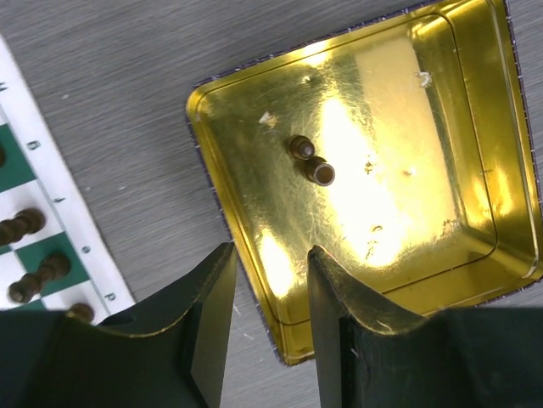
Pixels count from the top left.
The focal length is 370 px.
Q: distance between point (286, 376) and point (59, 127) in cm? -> 23.3
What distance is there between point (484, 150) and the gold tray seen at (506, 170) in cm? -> 2.4
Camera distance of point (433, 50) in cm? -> 22.9
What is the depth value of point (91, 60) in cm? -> 22.2
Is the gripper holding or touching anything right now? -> No, its jaws are open with nothing held between them.
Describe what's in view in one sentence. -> A black gripper is over a grey wood-look surface with a shiny gold tray holding a small brown piece that looks like a chess piece, next to part of a green and white chessboard with dark pieces on it.
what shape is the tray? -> It's roughly square or rectangular with rounded corners.
